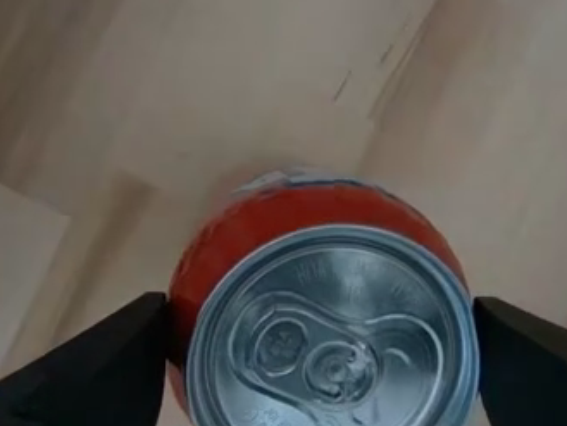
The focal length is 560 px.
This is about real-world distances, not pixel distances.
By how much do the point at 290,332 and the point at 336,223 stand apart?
0.021m

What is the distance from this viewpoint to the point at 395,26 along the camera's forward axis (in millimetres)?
235

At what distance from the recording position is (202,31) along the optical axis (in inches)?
8.77

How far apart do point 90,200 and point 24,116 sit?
0.132ft

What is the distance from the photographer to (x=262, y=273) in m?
0.095

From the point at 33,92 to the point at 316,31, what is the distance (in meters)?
0.114

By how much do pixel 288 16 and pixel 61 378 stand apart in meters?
0.191

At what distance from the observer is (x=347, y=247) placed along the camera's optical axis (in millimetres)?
96

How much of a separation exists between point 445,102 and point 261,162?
8.4 centimetres

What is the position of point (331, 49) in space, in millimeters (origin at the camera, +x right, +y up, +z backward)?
(20, 67, -232)

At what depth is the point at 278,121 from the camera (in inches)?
9.09

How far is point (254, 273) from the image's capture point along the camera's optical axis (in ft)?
0.311

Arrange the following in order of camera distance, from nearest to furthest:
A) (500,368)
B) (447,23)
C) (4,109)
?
(500,368) → (4,109) → (447,23)

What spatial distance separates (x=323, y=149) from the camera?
0.771 ft

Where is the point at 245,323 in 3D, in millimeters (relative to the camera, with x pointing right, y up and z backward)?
(-7, -19, -96)

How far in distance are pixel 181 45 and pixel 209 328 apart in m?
0.156

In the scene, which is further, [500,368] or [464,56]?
[464,56]

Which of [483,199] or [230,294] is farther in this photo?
[483,199]

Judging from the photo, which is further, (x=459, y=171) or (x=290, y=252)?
(x=459, y=171)

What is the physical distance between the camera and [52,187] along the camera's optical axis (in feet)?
0.719

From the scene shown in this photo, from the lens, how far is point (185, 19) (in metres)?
0.221

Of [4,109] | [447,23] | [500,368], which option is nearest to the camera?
[500,368]

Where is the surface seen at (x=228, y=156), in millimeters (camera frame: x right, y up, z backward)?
(-22, 23, -229)
